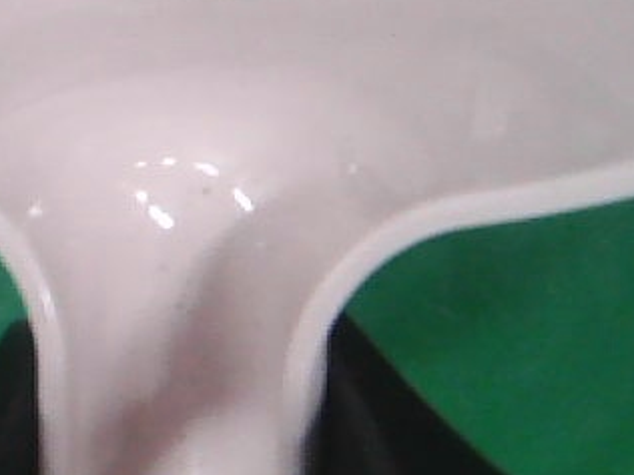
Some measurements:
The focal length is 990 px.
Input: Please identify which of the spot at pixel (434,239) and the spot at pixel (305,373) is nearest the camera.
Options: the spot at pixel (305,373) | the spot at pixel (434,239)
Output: the spot at pixel (305,373)
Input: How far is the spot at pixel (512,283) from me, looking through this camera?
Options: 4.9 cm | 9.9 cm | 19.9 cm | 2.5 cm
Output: 19.9 cm
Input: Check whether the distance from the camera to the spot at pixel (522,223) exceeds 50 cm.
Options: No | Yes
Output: No
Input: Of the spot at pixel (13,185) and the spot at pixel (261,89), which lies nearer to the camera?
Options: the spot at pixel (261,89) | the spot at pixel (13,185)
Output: the spot at pixel (13,185)
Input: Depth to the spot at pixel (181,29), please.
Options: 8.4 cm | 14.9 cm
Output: 14.9 cm
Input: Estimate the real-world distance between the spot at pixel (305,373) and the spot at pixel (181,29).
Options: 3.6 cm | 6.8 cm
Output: 6.8 cm
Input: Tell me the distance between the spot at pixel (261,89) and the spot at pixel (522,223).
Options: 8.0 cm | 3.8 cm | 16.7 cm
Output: 8.0 cm
